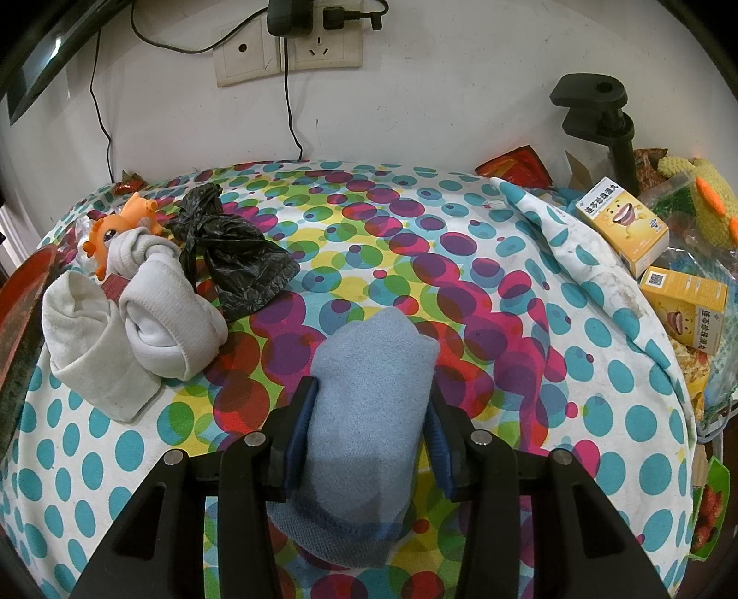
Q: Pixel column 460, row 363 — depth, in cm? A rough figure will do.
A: Roughly 14 centimetres
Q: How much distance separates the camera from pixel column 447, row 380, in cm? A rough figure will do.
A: Roughly 14 centimetres
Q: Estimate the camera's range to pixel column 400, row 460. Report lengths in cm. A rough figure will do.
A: Roughly 8 centimetres
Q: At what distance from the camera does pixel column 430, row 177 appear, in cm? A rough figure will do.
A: Roughly 28 centimetres
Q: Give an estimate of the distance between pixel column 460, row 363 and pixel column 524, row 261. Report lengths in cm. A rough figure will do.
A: Roughly 10 centimetres
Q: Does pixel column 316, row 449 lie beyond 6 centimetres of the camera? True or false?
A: True
